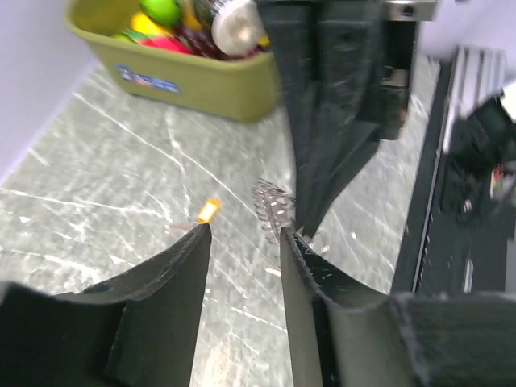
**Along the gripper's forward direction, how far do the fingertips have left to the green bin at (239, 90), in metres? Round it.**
Something like 0.37 metres.

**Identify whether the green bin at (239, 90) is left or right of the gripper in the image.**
The green bin at (239, 90)? left.

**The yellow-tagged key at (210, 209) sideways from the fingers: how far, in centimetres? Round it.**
Best guess: 8 centimetres to the left.

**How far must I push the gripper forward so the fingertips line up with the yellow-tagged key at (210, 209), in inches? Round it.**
10 inches.

